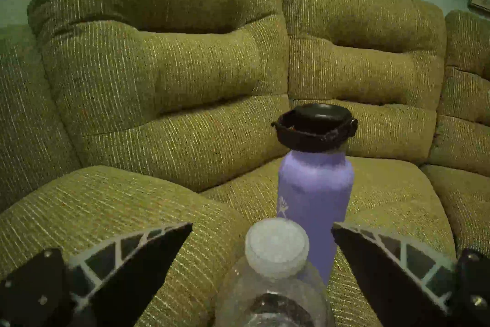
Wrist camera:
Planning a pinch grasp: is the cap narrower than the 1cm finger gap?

No

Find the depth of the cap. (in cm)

Roughly 9.3cm

